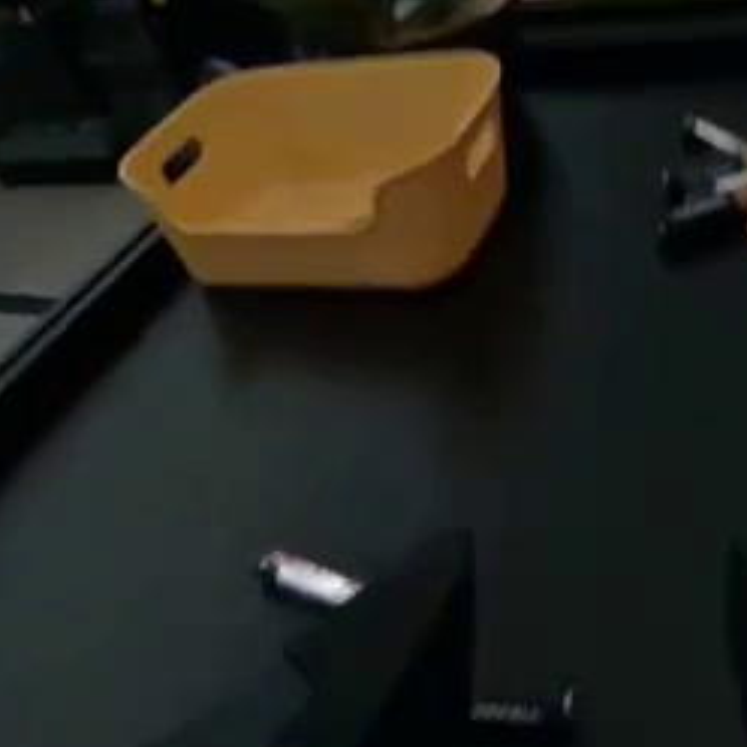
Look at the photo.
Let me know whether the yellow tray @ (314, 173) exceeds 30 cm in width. No.
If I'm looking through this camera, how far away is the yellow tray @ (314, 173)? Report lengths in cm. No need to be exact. 47 cm from the camera.
